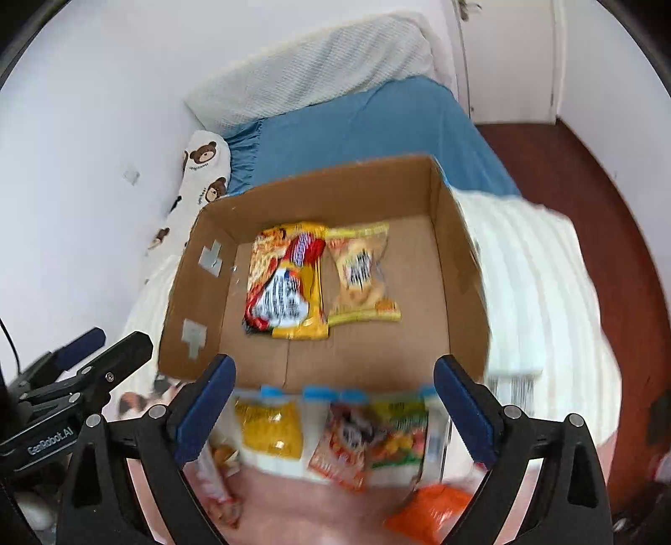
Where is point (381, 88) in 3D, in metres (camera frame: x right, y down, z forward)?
(0.256, -1.115, 1.128)

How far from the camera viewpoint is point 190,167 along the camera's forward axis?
3.826ft

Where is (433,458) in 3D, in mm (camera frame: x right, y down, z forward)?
(110, 195, 229)

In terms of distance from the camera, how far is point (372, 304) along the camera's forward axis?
11.33 inches

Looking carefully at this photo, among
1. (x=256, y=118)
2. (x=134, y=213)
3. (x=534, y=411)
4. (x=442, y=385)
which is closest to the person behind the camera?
(x=442, y=385)

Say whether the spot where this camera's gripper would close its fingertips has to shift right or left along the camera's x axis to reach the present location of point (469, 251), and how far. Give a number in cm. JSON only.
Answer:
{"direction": "right", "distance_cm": 11.2}

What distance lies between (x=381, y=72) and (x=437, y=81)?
327 millimetres

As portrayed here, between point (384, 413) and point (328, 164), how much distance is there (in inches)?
38.59

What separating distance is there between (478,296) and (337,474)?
0.254 metres

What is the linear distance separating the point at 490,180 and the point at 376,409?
0.787 m

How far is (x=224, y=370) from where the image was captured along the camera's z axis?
97 mm

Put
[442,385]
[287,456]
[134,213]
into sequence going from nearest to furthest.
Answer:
[442,385], [287,456], [134,213]

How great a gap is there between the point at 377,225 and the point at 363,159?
0.728 m

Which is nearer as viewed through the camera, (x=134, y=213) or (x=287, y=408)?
(x=287, y=408)

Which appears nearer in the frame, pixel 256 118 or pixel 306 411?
pixel 306 411

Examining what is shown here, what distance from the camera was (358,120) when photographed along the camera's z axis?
1056 mm

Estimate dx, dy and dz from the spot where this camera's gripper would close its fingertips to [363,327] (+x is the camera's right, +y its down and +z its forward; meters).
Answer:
(0.031, 0.012, 0.170)

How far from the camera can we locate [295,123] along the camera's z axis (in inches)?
48.05

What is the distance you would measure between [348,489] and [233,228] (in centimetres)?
40.1

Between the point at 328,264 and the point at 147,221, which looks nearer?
the point at 328,264

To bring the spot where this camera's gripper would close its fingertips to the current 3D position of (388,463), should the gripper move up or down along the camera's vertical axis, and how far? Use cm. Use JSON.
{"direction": "down", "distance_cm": 16.7}

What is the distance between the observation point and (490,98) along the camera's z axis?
48.36 inches

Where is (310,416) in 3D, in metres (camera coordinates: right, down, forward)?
(-0.031, 0.157, 0.283)

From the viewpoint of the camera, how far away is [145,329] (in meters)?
0.415

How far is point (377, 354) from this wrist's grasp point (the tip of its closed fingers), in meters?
0.166

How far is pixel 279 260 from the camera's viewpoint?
329 mm

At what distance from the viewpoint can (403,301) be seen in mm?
297
